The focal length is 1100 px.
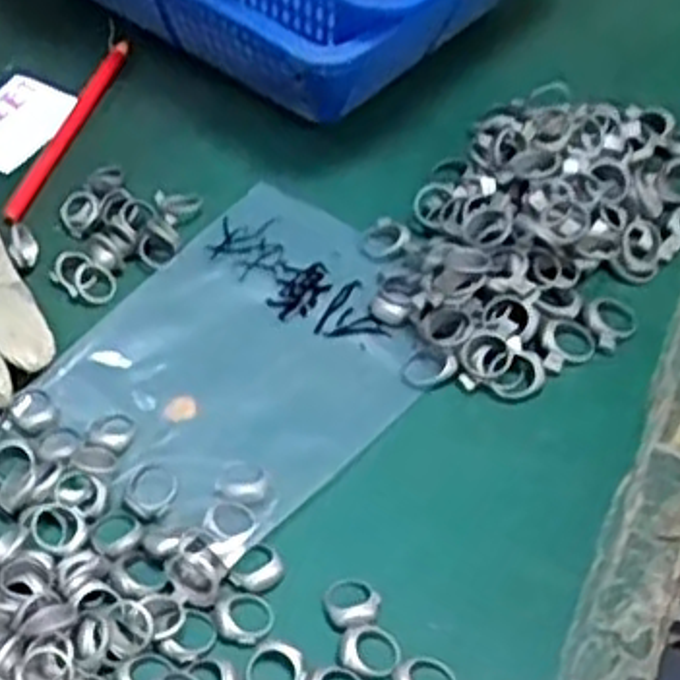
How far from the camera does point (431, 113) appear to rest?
69.7cm

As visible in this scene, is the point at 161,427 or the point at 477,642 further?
the point at 161,427

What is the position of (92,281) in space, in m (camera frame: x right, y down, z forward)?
(-0.125, -0.029, 0.554)

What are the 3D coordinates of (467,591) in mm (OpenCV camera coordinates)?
(51, 101, 441)

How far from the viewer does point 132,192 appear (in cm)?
60.8

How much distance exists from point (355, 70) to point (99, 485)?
26.0cm

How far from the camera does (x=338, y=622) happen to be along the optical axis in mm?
424

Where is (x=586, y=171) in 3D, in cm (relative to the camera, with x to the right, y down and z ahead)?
(11.9, -8.0, 58.3)

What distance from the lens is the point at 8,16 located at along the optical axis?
0.747m

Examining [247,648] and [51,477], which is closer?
[247,648]

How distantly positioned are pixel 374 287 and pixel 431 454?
0.104 meters

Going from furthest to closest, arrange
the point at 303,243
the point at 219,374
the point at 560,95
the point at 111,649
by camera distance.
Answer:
the point at 560,95 > the point at 303,243 > the point at 219,374 > the point at 111,649

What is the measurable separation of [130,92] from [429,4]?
0.193m

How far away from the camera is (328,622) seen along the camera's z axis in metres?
0.424

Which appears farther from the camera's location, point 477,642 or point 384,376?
point 384,376

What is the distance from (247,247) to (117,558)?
195 millimetres

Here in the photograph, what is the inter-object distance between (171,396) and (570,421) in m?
0.179

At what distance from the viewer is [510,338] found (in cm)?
51.8

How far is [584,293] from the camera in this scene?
54.4cm

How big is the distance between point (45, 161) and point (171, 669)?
0.328 m

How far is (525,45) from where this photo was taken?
687mm

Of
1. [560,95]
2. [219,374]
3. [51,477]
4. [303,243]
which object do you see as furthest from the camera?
[560,95]

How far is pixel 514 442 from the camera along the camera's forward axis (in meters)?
0.494
